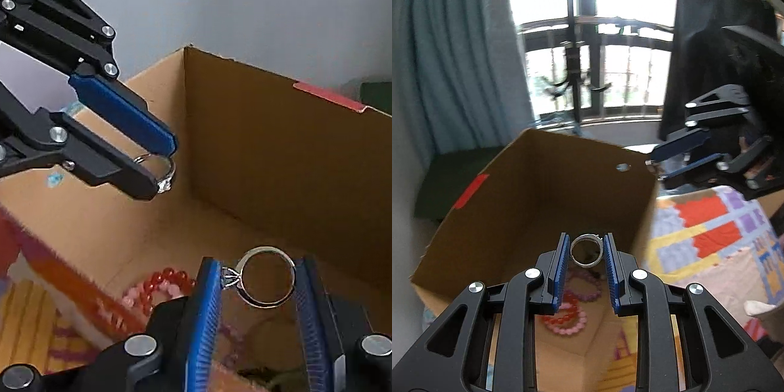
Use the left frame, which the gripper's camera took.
the box at column 331, row 154 depth estimate: 33.9 cm
estimated 3D distance, the surface at column 381, row 353 to the box at column 331, row 154: 28.9 cm
camera-nearest of the surface at column 0, row 191 and the surface at column 192, row 104: the surface at column 0, row 191
Distance (the surface at column 0, row 191, the surface at column 139, row 326): 14.6 cm
measured depth of the surface at column 237, row 131: 39.4 cm
